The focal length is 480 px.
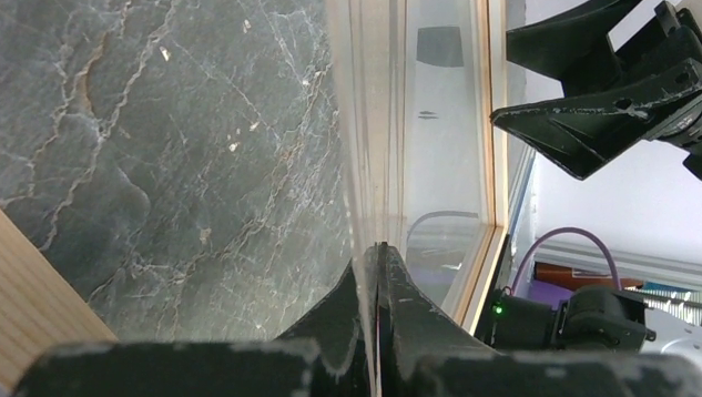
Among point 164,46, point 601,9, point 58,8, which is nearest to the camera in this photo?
point 58,8

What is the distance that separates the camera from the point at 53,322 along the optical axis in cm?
8.9

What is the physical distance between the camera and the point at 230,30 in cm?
13.4

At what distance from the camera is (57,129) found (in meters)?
0.097

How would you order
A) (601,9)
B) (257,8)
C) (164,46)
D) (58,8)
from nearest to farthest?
(58,8)
(164,46)
(257,8)
(601,9)

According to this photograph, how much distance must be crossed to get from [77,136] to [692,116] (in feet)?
1.209

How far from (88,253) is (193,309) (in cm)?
3.7

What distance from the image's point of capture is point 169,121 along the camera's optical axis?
12.0 cm

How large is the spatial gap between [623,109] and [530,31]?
0.104 meters

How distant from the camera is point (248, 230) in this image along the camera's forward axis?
15.3cm

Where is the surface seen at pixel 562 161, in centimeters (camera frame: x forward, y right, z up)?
(32.6, 14.9, 2.6)

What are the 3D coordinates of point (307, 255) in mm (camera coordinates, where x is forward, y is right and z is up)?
(185, -16, -22)

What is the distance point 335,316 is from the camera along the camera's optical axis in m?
0.090

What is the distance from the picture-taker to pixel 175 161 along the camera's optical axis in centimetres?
12.4

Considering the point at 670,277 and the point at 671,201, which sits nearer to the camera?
the point at 671,201

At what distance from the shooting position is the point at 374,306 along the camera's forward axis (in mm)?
96

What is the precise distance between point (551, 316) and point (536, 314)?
0.015 m

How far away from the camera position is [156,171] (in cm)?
11.9

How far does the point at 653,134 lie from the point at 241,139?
0.894 ft

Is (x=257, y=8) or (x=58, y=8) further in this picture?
(x=257, y=8)

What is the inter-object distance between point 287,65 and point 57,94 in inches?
2.95

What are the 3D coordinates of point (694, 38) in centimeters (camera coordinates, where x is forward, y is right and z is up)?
(28.3, 21.5, 10.0)

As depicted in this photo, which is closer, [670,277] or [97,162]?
[97,162]
